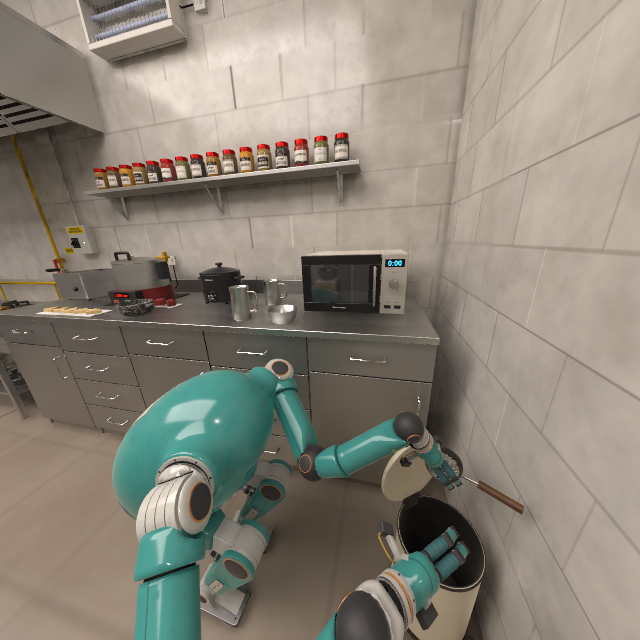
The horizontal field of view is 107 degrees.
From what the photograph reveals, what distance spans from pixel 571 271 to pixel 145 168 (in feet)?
7.234

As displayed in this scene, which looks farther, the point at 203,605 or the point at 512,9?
the point at 203,605

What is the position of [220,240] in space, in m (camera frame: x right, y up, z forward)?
(-0.721, 0.576, 1.704)

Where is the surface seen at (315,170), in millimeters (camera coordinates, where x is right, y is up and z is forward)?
(-25, 815, 1282)

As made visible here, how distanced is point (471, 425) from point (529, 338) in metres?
0.491

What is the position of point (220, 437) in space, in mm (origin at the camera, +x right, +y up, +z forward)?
(-237, -280, 560)

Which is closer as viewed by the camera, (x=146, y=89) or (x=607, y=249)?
(x=607, y=249)

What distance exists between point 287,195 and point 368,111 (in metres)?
0.617

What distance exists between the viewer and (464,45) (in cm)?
110.1

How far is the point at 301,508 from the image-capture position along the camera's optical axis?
114.9cm

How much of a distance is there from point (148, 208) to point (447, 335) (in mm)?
2227

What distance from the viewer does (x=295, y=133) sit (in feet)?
4.518

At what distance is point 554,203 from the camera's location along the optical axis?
20.74 inches

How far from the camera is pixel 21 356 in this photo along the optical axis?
1556 mm

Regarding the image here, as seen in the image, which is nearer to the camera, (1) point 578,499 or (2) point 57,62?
(1) point 578,499

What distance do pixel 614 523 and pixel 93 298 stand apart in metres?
2.556

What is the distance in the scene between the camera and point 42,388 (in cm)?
162.0

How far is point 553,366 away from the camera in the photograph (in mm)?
509

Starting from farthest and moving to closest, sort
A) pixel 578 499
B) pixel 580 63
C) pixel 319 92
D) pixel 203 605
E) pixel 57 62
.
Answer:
pixel 57 62 → pixel 319 92 → pixel 203 605 → pixel 580 63 → pixel 578 499

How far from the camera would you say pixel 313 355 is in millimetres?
1030

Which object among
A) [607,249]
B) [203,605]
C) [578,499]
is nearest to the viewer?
[607,249]

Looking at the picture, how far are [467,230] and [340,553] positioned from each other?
1485 millimetres

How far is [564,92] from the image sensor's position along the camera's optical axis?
20.13 inches
